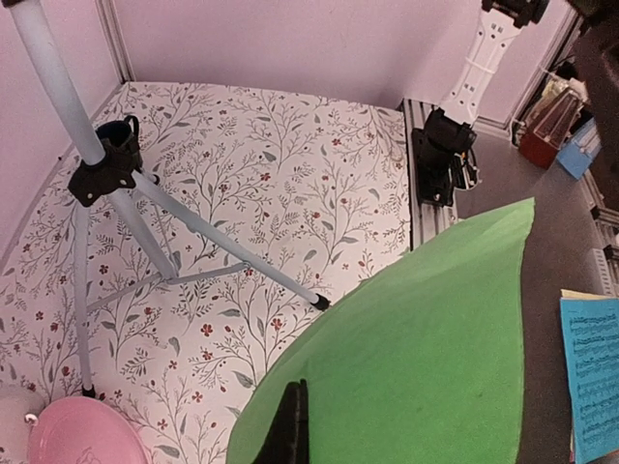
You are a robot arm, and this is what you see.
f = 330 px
Point column 119, row 341 further away than point column 162, row 136?
Options: No | Yes
No
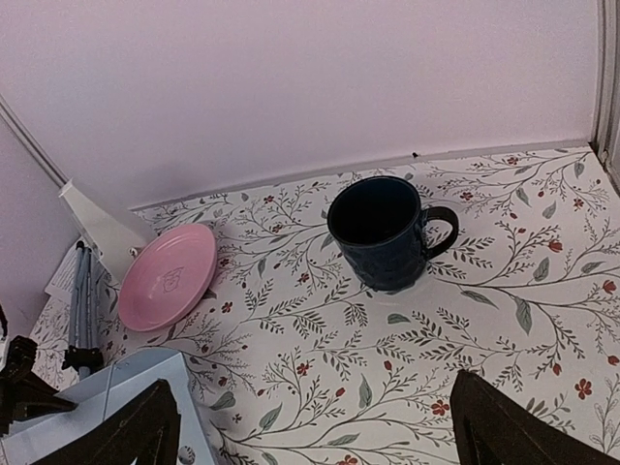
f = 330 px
Point column 175, row 219 further away than point column 436, row 92?
Options: No | Yes
Yes
